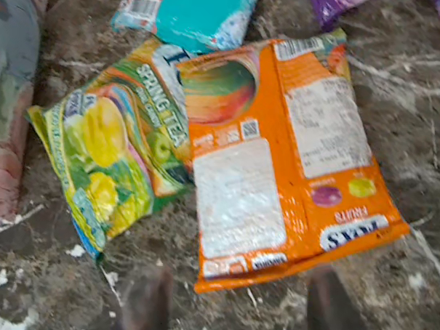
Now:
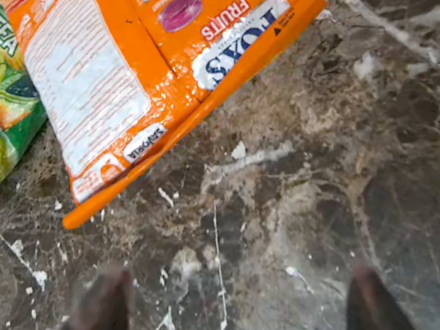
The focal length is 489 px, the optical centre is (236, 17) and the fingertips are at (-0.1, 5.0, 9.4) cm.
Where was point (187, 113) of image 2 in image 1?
[306, 257]
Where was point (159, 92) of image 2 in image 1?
[294, 236]
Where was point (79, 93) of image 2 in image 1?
[237, 208]
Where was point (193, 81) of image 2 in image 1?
[317, 240]
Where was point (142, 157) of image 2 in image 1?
[262, 269]
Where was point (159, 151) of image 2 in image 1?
[279, 272]
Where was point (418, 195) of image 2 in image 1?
out of view
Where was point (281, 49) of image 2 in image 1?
[375, 247]
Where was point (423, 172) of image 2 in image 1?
out of view
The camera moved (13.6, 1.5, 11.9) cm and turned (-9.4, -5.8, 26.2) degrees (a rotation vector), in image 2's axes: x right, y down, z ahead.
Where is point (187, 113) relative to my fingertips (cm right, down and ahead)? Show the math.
In image 1: (306, 257)
Lens distortion: small
Without the rotation = (306, 257) rotated by (9.4, 5.8, -26.2) degrees = (430, 108)
Disparity in x = 430 - 187 = 243 px
Pixels from centre = 430 - 236 = 194 px
Depth = (focal length * move right - pixels from centre * move ahead) / disparity = (489 * 13.6 - 194 * 11.9) / 243 = (6650.4 - 2308.6) / 243 = 4341.8 / 243 = 17.9 cm
Right of the camera ≈ -1.8 cm
Down from the camera ≈ 3.3 cm
From the fingertips = (right, down, depth) - fingertips = (-1.8, 3.3, 17.9) - (-0.1, 5.0, 9.4) = (-1.7, -1.7, 8.5) cm
Between the fingers? no
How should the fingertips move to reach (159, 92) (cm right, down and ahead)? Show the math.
In image 1: (294, 236)
Lens distortion: small
Without the rotation = (294, 236) rotated by (9.4, 5.8, -26.2) degrees = (411, 96)
Disparity in x = 411 - 159 = 252 px
Pixels from centre = 411 - 236 = 175 px
Depth = (focal length * move right - pixels from centre * move ahead) / disparity = (489 * 13.6 - 175 * 11.9) / 252 = (6650.4 - 2082.5) / 252 = 4567.9 / 252 = 18.1 cm
Right of the camera ≈ -2.9 cm
Down from the camera ≈ 2.6 cm
From the fingertips = (right, down, depth) - fingertips = (-2.9, 2.6, 18.1) - (-0.1, 5.0, 9.4) = (-2.8, -2.4, 8.7) cm
Between the fingers? no
